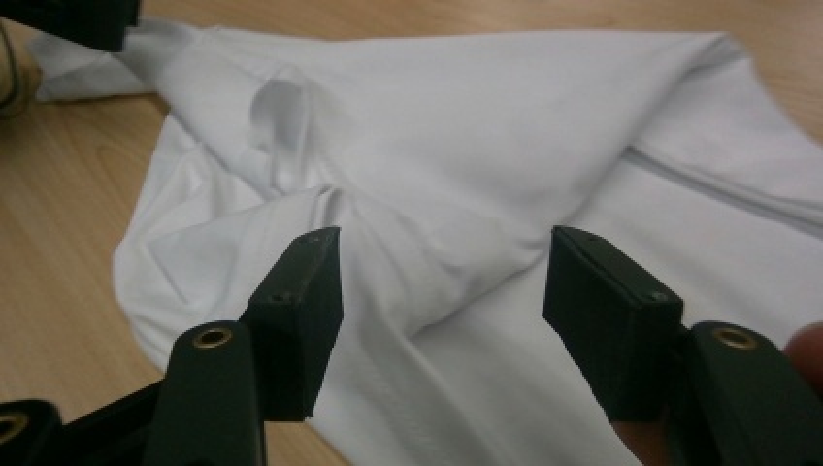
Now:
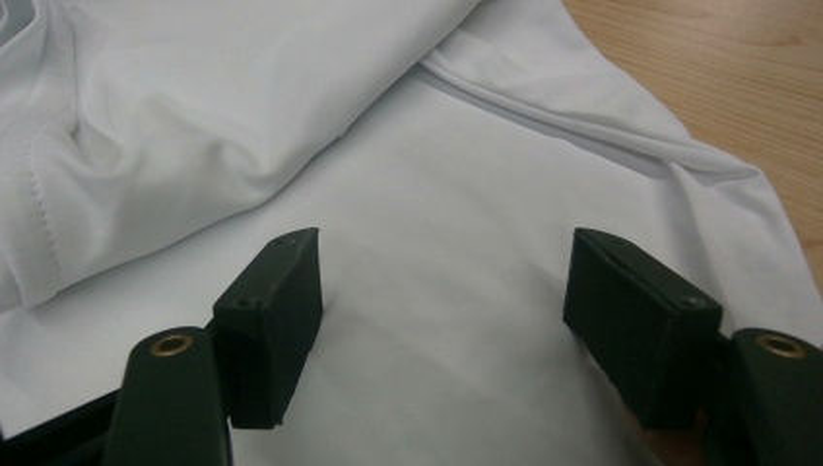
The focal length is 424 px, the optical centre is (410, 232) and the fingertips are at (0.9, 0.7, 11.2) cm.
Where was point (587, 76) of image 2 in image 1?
[798, 160]
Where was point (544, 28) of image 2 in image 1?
[745, 109]
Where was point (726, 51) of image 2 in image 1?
out of view
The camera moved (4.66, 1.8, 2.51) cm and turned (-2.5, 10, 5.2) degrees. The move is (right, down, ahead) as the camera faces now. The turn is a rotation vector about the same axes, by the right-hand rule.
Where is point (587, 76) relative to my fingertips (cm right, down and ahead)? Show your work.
Match in image 1: (798, 160)
Lens distortion: small
Without the rotation = (798, 160) rotated by (2.5, -10, -5.2) degrees = (675, 123)
Disparity in x = 675 - 587 = 88 px
Pixels from centre = 675 - 410 = 265 px
Depth = (focal length * move right - pixels from centre * move ahead) / disparity = (424 * 4.66 - 265 * 2.51) / 88 = (1975.84 - 665.15) / 88 = 1310.69 / 88 = 14.9 cm
Right of the camera = (x - centre x) * depth / focal length = (587 - 410) * 14.9 / 424 = 6.2 cm
Down from the camera = (y - centre y) * depth / focal length = (76 - 232) * 14.9 / 424 = -5.5 cm
From the fingertips = (right, down, depth) - fingertips = (6.2, -5.5, 14.9) - (0.9, 0.7, 11.2) = (5.3, -6.2, 3.7) cm
Between the fingers? no
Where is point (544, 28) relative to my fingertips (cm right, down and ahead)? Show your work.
Match in image 1: (745, 109)
Lens distortion: small
Without the rotation = (745, 109) rotated by (2.5, -10, -5.2) degrees = (631, 79)
Disparity in x = 631 - 544 = 87 px
Pixels from centre = 631 - 410 = 221 px
Depth = (focal length * move right - pixels from centre * move ahead) / disparity = (424 * 4.66 - 221 * 2.51) / 87 = (1975.84 - 554.71) / 87 = 1421.13 / 87 = 16.3 cm
Right of the camera = (x - centre x) * depth / focal length = (544 - 410) * 16.3 / 424 = 5.2 cm
Down from the camera = (y - centre y) * depth / focal length = (28 - 232) * 16.3 / 424 = -7.8 cm
From the fingertips = (right, down, depth) - fingertips = (5.2, -7.8, 16.3) - (0.9, 0.7, 11.2) = (4.3, -8.5, 5.1) cm
Between the fingers? no
